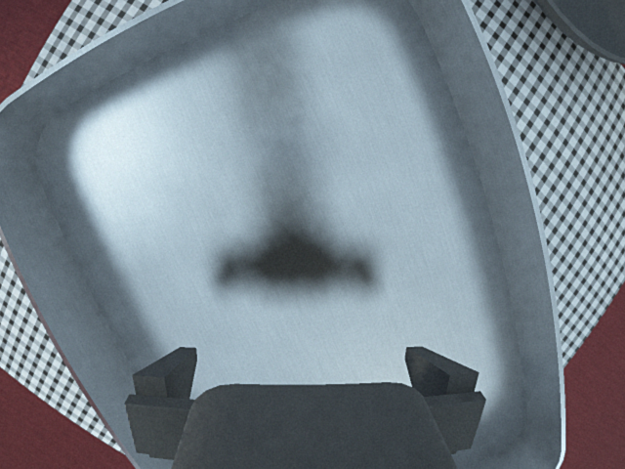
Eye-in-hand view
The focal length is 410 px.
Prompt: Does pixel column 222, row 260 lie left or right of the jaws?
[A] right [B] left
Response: B

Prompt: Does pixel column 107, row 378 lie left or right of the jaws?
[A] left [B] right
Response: A

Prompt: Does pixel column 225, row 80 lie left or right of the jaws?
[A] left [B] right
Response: A

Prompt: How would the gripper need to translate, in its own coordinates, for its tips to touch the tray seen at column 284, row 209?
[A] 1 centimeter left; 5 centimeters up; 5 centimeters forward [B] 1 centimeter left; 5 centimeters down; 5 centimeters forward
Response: A

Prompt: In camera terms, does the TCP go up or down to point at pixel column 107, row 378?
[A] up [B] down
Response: B

